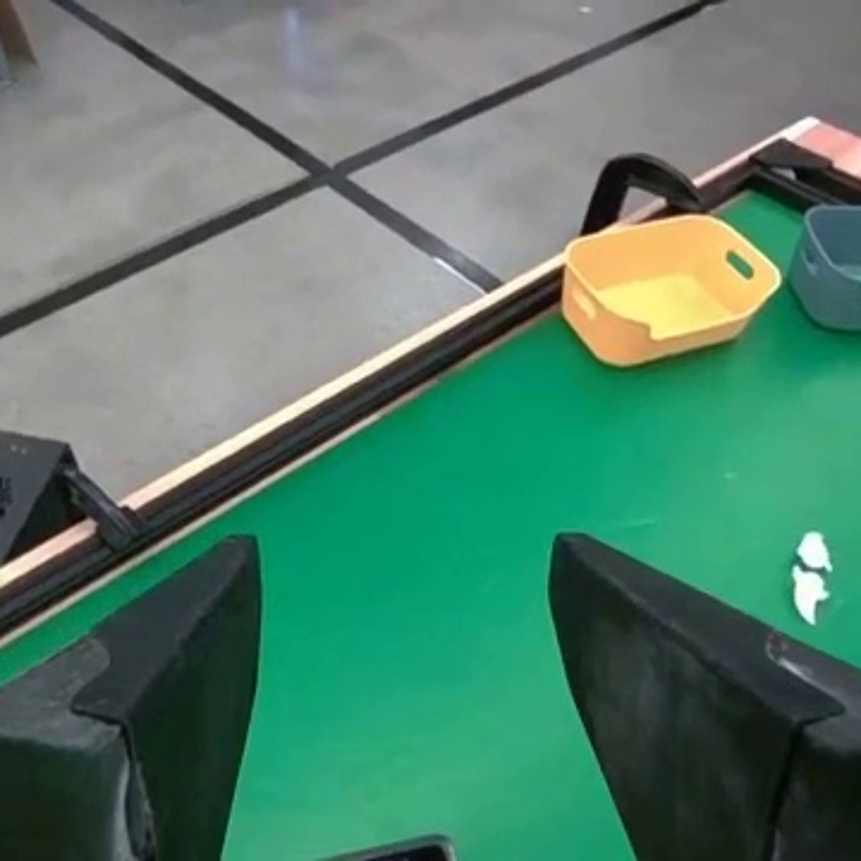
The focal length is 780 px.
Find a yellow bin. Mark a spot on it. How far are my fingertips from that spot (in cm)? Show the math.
Where the fingertips would meet: pixel (407, 575), depth: about 11.0 cm
Yellow bin: pixel (670, 283), depth: about 68.2 cm
Forward = object depth - fingertip depth = 68.2 - 11.0 = 57.2 cm
Right of the fingertips: about 28.6 cm
Down from the fingertips: about -15.7 cm
Total distance = sqrt(forward^2 + right^2 + down^2) = sqrt(57.2^2 + 28.6^2 + (-15.7)^2) = 65.9 cm
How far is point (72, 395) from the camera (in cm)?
185.5
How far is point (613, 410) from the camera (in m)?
0.598
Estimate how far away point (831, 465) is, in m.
0.567
